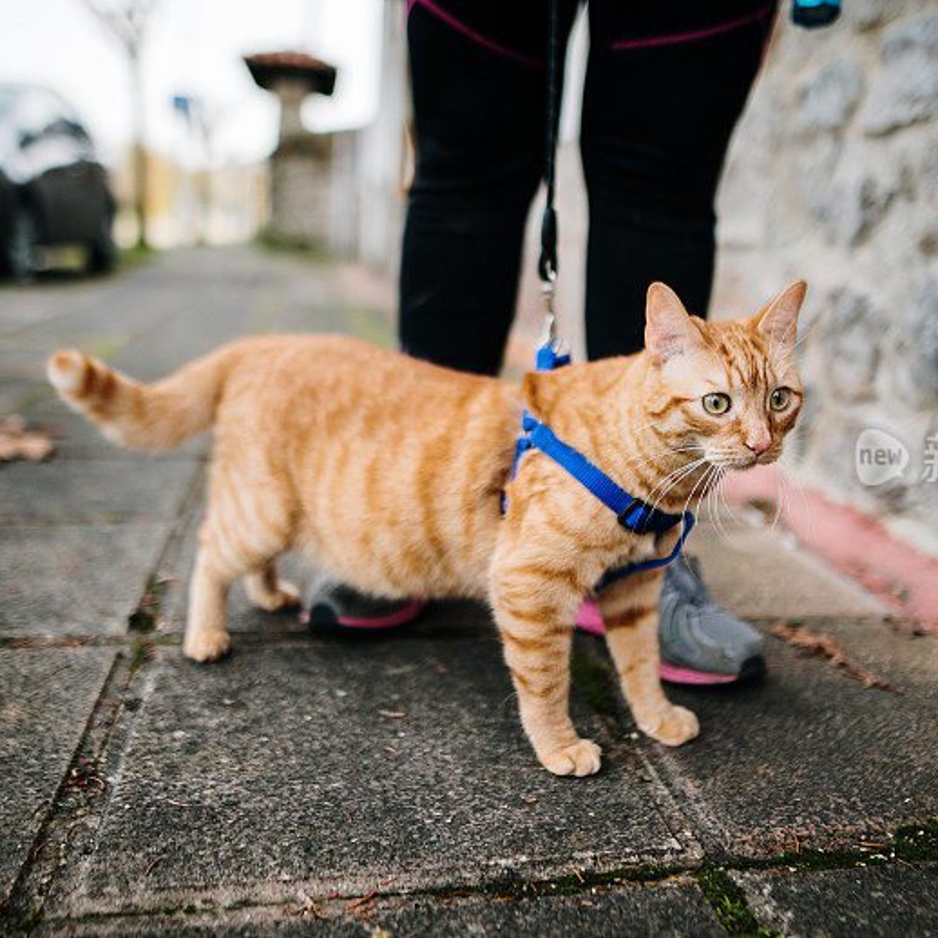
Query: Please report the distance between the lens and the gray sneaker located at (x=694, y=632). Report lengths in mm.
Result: Approx. 656 mm.
